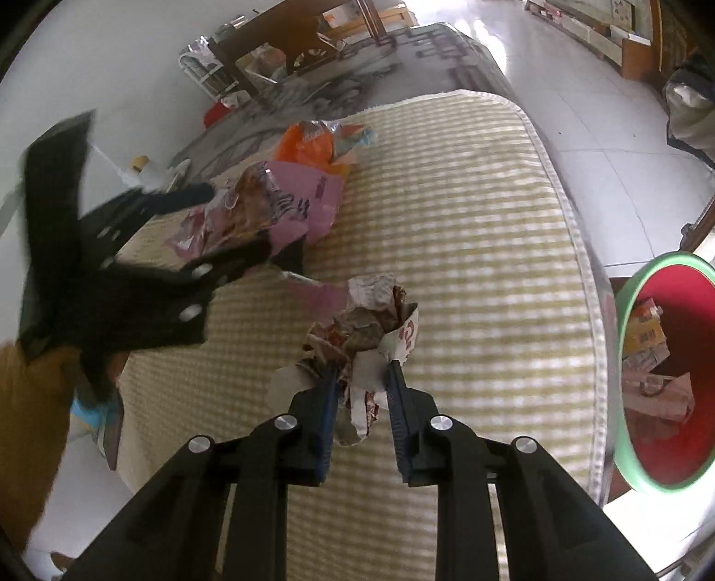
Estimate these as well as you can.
### Looking at this photo, what's the depth of the spot at pixel <517, 342>?
14.3 centimeters

### closer to camera: the spot at pixel <571, 138> or the spot at pixel <238, 214>?
the spot at pixel <238, 214>

### The spot at pixel <219, 162> — depth?
45.4 centimeters

### What is the depth value of the spot at pixel <407, 266>?
19.5 centimeters

### the camera and the spot at pixel <428, 536> less than 7 centimeters apart? Yes or no?
no

### Along the viewing direction, how far away is the spot at pixel <349, 432>?
11.7 centimeters

